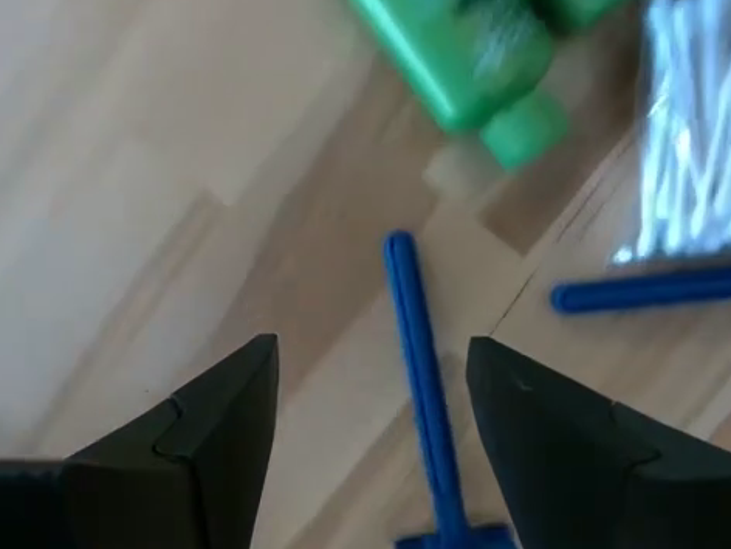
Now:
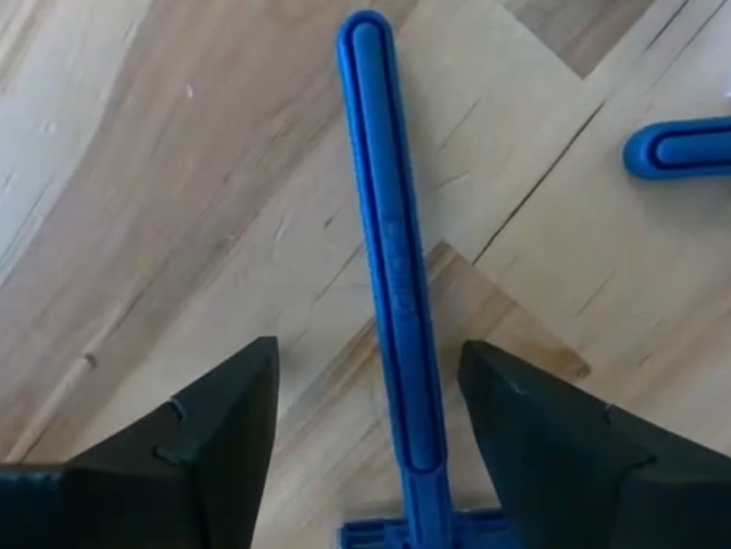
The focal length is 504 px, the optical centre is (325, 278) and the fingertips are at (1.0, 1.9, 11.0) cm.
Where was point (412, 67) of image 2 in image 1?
[427, 257]
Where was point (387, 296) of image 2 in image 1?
[417, 374]
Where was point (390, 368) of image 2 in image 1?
[420, 418]
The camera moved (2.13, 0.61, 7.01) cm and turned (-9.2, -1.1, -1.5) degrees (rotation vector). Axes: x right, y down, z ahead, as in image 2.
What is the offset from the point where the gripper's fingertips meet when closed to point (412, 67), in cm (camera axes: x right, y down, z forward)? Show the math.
Same point in image 1: (427, 257)
Lens distortion: small
Corrected for the turn = (427, 257) rotated by (9.2, 1.1, 1.5) degrees = (441, 177)
Parallax in y = 177 − 67 = 110 px
Pixels from centre = 177 − 278 = -101 px
Depth = (focal length × move down − pixels from centre × move ahead) ÷ parallax = (504 × 0.61 − (-101) × 7.01) ÷ 110 = (307.44 − (-708.01)) ÷ 110 = 1015.45 ÷ 110 = 9.2 cm
Right of the camera = (x − centre x) × depth ÷ focal length = (412 − 325) × 9.2 ÷ 504 = 1.6 cm
Down from the camera = (y − centre y) × depth ÷ focal length = (67 − 278) × 9.2 ÷ 504 = -3.9 cm
From the fingertips = (right, down, depth) − fingertips = (1.6, -3.9, 9.2) − (1.0, 1.9, 11.0) = (0.6, -5.8, -1.8) cm
Between the fingers? no
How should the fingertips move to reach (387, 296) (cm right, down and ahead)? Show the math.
Same point in image 1: (417, 374)
Lens distortion: small
Corrected for the turn = (417, 374) rotated by (9.2, 1.1, 1.5) degrees = (424, 295)
Parallax in x = 424 − 387 = 37 px
Pixels from centre = 424 − 325 = 99 px
Depth = (focal length × move right − pixels from centre × move ahead) ÷ parallax = (504 × 2.13 − 99 × 7.01) ÷ 37 = (1073.52 − 693.99) ÷ 37 = 379.53 ÷ 37 = 10.3 cm
Right of the camera = (x − centre x) × depth ÷ focal length = (387 − 325) × 10.3 ÷ 504 = 1.3 cm
Down from the camera = (y − centre y) × depth ÷ focal length = (296 − 278) × 10.3 ÷ 504 = 0.4 cm
From the fingertips = (right, down, depth) − fingertips = (1.3, 0.4, 10.3) − (1.0, 1.9, 11.0) = (0.3, -1.5, -0.7) cm
Between the fingers? maybe
